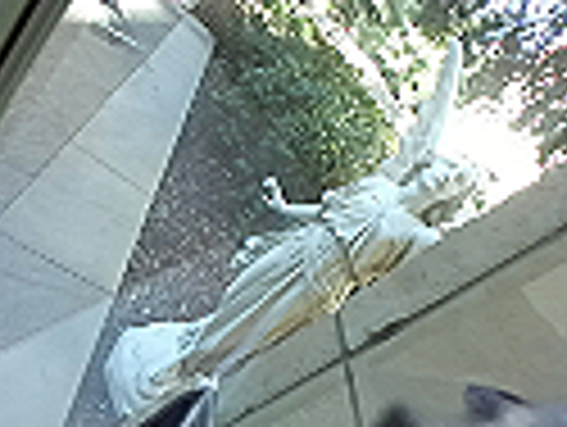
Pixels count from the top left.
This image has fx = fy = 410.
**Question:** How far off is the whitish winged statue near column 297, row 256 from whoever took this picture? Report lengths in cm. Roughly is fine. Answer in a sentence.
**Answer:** It's roughly 109 cm from the lens.

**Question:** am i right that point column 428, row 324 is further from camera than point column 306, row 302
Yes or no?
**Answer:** no

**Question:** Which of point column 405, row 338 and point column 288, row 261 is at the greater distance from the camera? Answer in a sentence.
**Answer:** Point column 288, row 261 is the farther one.

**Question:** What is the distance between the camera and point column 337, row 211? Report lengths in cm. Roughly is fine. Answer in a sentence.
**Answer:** It's 111 cm away.

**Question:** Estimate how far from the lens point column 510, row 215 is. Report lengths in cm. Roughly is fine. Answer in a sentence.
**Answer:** It's about 52 cm away.

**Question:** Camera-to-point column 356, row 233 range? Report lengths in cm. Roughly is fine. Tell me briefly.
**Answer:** Estimated at 110 cm.

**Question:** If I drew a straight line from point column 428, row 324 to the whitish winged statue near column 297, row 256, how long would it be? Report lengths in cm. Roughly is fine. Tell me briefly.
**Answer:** Around 62 cm.

